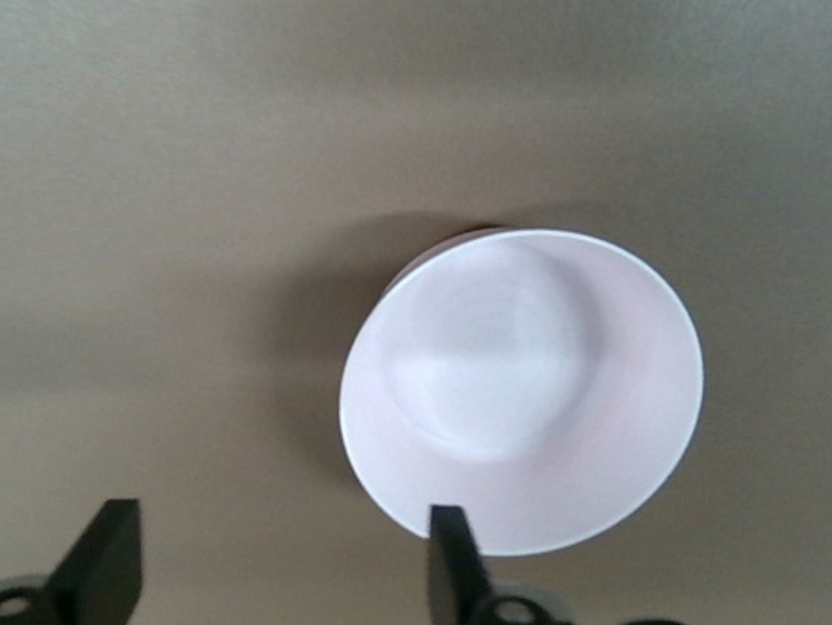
Prompt: Relative to the gripper, how far over to the left or right is the white bowl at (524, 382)?
Options: right by 86 millimeters | left by 86 millimeters
Response: right by 86 millimeters

Prompt: If we only count the gripper's forward direction, how far is the white bowl from the fingertips?
Options: 126 millimeters | 231 millimeters
Response: 126 millimeters

Prompt: How far above or below the gripper's pointing line is the white bowl in the wrist camera image? A rough figure will do.
Response: up by 14 millimeters

